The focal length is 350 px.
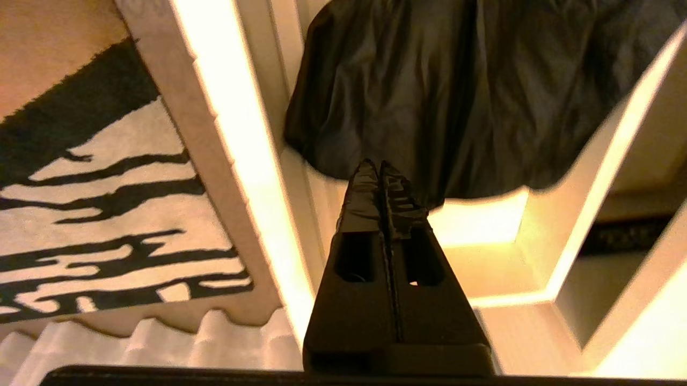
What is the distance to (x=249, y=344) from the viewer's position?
0.886 metres

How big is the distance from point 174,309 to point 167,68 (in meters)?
0.621

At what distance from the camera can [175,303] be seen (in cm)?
85.0

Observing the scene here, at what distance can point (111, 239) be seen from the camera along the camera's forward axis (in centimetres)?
69.9

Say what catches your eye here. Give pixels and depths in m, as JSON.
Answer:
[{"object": "black-and-white rug", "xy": [80, 214], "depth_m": 0.654}]

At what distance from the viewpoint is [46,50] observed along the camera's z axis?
1.563 ft

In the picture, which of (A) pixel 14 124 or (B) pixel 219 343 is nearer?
(A) pixel 14 124

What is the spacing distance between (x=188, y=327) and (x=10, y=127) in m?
0.613

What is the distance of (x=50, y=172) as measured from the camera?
592 millimetres

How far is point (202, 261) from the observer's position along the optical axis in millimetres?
760

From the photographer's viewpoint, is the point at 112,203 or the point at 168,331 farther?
the point at 168,331

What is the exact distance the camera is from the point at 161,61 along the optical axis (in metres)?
0.500

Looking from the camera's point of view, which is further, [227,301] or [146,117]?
[227,301]

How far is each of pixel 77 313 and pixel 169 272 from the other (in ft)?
0.997

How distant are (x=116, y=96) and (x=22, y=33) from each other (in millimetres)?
125

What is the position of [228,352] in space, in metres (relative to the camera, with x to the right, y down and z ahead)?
(-0.290, 0.392, 0.846)

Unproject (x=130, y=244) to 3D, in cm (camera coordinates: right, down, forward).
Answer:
(-45.0, 10.6, 71.4)

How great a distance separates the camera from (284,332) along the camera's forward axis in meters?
0.839
